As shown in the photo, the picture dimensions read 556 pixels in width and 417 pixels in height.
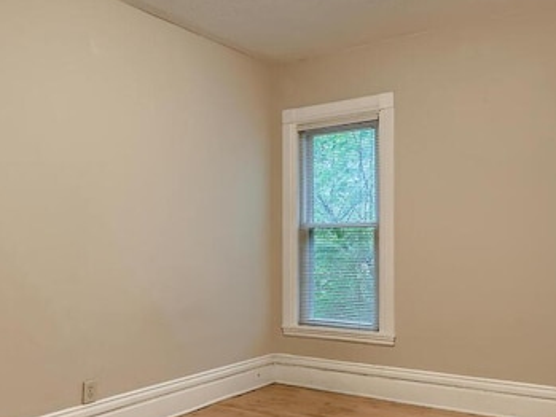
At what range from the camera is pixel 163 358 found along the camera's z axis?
3.74 m

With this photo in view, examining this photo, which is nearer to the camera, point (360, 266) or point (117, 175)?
point (117, 175)

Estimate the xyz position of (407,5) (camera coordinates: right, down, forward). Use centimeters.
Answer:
(79, -123, 362)

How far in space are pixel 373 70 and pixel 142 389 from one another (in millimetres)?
2692

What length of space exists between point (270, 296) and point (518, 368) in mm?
1946

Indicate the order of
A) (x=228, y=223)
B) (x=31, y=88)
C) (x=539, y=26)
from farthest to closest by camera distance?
(x=228, y=223), (x=539, y=26), (x=31, y=88)

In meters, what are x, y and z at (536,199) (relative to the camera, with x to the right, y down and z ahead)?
(1.60, -0.05, 3.60)

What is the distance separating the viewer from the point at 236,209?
174 inches

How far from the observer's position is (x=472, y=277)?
3.82m

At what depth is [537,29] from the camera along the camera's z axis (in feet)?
12.0

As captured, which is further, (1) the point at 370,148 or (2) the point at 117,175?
(1) the point at 370,148

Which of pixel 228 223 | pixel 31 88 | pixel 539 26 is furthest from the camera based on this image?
pixel 228 223

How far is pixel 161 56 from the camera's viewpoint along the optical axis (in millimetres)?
3858

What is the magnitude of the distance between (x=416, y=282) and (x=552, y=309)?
0.89 meters

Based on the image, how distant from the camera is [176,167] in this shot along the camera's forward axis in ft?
12.9

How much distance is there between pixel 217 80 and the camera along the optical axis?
14.2 feet

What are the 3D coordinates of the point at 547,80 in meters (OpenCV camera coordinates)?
(1.65, -0.78, 3.59)

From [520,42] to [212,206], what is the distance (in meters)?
2.29

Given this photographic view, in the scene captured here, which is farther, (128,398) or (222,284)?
(222,284)

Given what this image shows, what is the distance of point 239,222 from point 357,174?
956 millimetres

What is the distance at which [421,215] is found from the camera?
405 centimetres

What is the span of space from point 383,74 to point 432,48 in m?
0.39

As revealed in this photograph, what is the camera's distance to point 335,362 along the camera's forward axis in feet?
14.4
